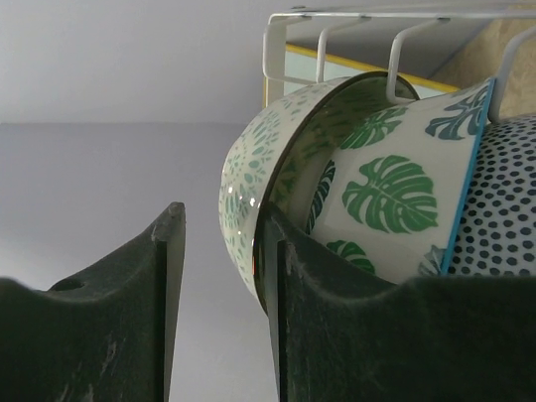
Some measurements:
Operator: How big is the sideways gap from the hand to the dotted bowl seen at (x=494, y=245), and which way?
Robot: Right 6.0 cm
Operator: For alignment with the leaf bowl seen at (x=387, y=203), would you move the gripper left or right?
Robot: Right
